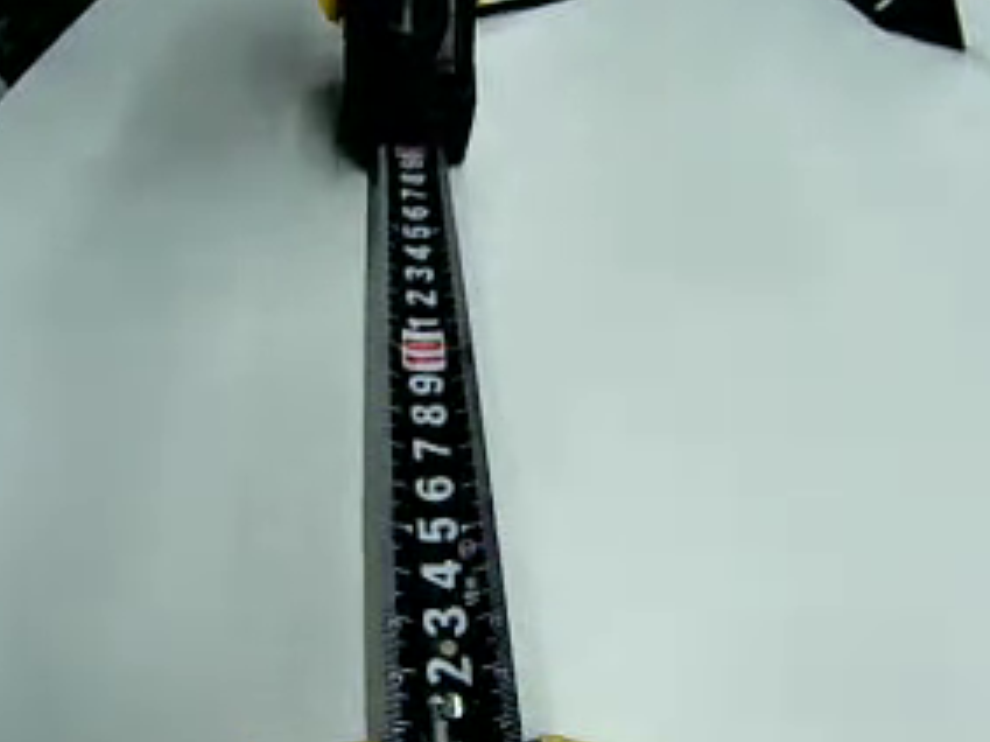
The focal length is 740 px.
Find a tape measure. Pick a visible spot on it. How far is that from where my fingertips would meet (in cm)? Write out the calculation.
Where the fingertips would meet: pixel (485, 716), depth ~ 12.5 cm
Tape measure: pixel (446, 642), depth ~ 13.2 cm
Ahead = object depth - fingertip depth = 13.2 - 12.5 = 0.7 cm
Right of the fingertips ~ -0.7 cm
Down from the fingertips ~ -1.3 cm
Total distance = sqrt(ahead**2 + right**2 + down**2) = sqrt(0.7**2 + (-0.7)**2 + (-1.3)**2) = 1.6 cm
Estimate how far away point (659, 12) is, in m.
0.38
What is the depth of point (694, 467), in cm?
17.6
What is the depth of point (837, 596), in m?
0.15
